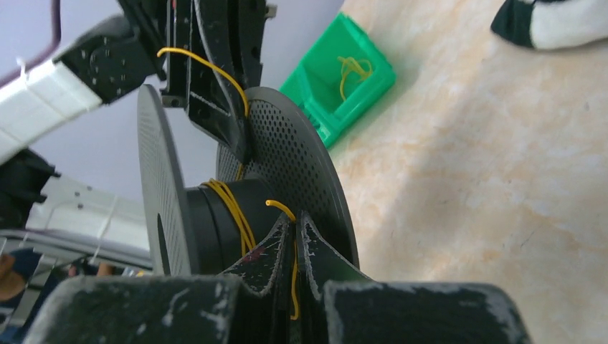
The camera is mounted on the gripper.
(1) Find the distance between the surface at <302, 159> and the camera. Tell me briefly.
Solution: It's roughly 6.3in from the lens.
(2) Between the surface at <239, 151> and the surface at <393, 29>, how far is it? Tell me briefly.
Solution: I get 17.4in.
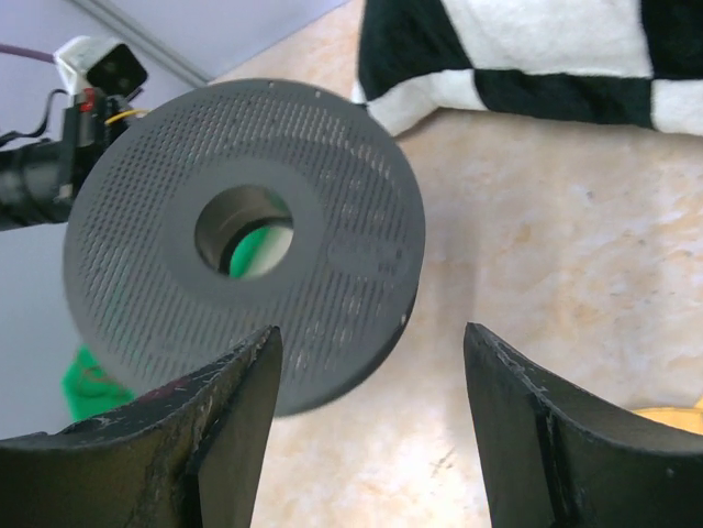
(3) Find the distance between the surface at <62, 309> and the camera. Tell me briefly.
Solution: It's roughly 31.1in from the lens.
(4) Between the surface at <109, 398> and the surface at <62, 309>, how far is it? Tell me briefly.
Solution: I get 8.3in.
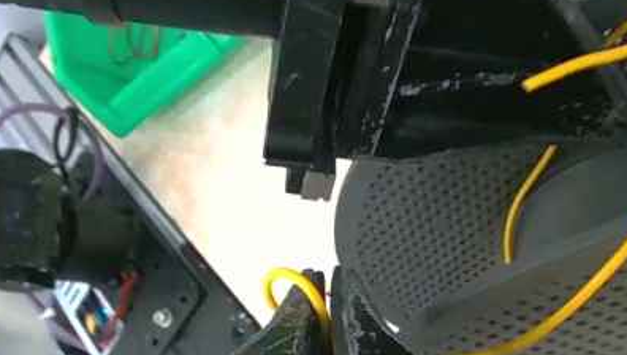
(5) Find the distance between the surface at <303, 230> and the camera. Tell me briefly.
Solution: It's roughly 18.3in from the lens.
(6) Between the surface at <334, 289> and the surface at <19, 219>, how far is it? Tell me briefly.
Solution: I get 14.5in.
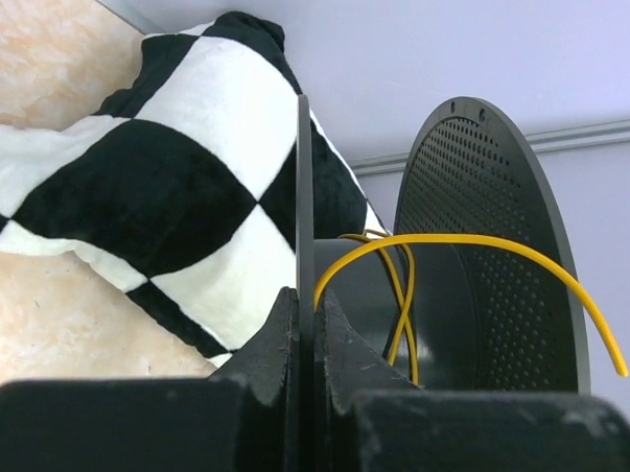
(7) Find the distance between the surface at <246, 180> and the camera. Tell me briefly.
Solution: It's roughly 17.2in from the lens.
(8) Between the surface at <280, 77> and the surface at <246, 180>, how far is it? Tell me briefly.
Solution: I get 5.7in.
